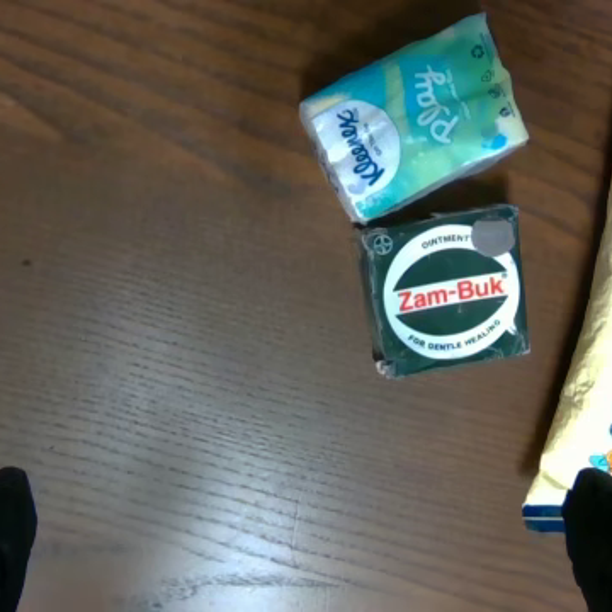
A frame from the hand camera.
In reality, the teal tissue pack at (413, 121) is 0.051 metres wide.
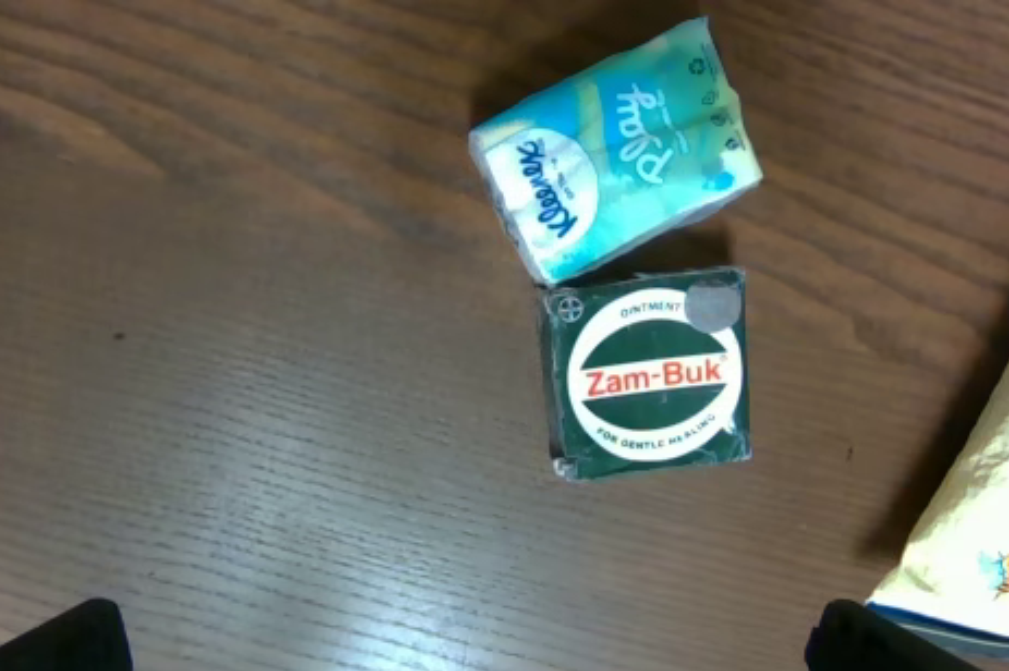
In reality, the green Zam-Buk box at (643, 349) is 0.063 metres wide.
